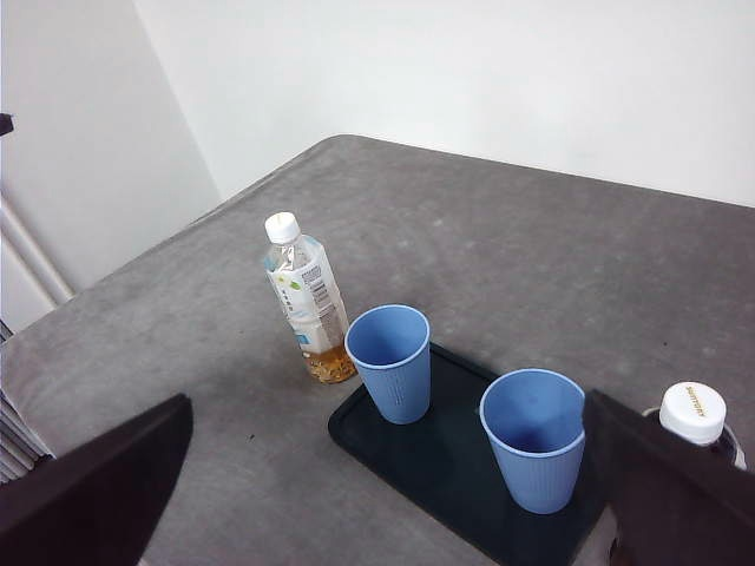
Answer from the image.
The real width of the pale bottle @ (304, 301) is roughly 6.2cm.
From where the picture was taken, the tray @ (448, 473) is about 50.1cm away.
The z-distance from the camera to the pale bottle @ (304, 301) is 53.7cm.
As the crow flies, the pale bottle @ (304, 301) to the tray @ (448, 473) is 21.7cm.
